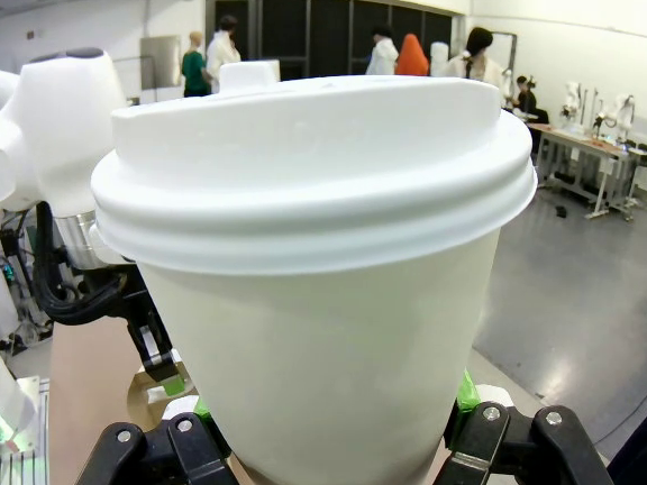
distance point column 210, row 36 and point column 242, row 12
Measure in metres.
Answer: ~0.603 m
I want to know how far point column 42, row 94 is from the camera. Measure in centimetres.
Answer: ~23.1 cm
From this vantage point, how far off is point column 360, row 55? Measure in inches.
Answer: ~255.1 in
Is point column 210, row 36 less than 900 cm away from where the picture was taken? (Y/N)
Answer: Y
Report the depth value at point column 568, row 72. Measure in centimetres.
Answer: ~496.9 cm
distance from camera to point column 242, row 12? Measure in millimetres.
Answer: ~5511 mm
